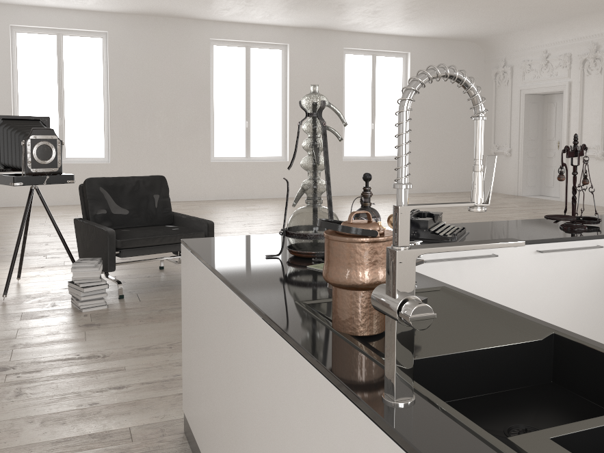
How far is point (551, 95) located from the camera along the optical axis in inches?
547

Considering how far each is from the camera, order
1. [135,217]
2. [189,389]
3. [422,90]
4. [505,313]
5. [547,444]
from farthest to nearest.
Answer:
[422,90], [135,217], [189,389], [505,313], [547,444]

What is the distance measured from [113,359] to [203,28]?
10.1 meters

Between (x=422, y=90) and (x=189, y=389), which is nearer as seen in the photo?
(x=189, y=389)

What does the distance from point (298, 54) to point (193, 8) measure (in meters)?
2.83

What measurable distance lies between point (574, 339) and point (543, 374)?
116mm

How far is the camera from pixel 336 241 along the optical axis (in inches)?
54.0

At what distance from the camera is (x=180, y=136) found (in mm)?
12696

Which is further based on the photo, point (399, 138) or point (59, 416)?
point (59, 416)

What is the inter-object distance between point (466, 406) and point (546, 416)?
16 centimetres

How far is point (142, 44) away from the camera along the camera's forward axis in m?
12.2

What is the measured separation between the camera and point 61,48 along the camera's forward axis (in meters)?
11.8

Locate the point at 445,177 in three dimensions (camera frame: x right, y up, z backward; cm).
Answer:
(364, 125, -1519)

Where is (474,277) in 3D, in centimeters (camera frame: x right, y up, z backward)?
(75, -22, -262)

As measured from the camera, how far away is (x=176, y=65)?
12.5m

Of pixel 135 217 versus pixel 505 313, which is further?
pixel 135 217

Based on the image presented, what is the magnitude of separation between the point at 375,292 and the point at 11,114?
12076 mm

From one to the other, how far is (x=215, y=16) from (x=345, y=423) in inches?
476

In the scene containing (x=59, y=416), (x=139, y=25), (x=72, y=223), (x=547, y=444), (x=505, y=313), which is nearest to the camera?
(x=547, y=444)

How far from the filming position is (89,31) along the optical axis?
11.9 meters

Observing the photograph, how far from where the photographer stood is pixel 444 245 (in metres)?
1.05

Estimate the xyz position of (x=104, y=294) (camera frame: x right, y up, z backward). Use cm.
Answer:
(-154, -53, -482)

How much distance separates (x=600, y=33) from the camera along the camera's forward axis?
11762 mm
